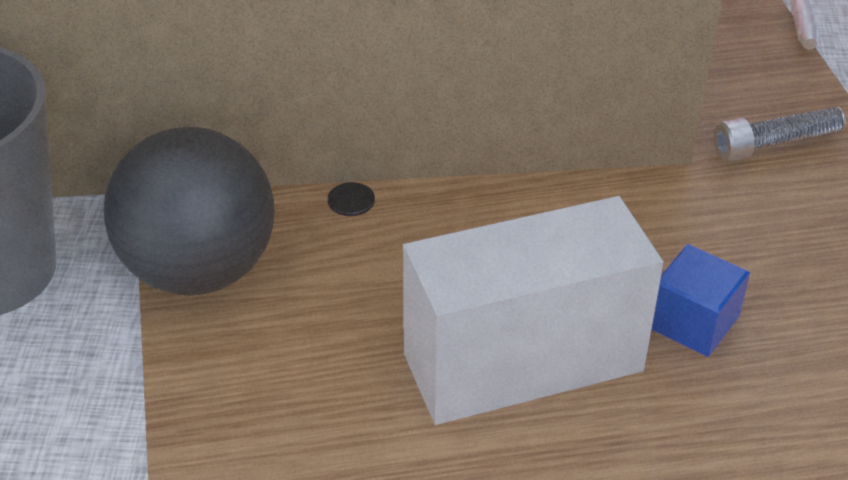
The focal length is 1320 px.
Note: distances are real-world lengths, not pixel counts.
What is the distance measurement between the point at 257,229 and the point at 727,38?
291mm

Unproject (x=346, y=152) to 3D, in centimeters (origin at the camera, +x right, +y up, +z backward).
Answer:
(-3.4, 3.8, -57.7)

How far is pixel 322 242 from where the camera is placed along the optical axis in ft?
1.835

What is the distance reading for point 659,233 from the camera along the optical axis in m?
0.565

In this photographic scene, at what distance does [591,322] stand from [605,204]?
0.045 metres

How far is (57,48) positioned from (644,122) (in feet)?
0.821

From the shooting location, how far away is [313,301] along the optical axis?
1.751 ft

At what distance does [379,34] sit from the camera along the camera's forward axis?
536 mm

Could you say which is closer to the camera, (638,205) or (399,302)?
(399,302)

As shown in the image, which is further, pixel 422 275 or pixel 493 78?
pixel 493 78

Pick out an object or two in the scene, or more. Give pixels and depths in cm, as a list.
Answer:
- coin [351,199]: 57.6 cm

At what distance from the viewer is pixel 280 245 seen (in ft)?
1.830

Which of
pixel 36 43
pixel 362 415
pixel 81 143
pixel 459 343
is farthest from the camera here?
pixel 81 143

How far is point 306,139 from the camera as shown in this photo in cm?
57.0

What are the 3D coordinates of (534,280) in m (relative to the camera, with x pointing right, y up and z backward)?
(0.039, -0.014, -0.460)

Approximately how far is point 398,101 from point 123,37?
11.6 cm

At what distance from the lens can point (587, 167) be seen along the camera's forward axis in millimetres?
595

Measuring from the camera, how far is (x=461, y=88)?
1.832ft
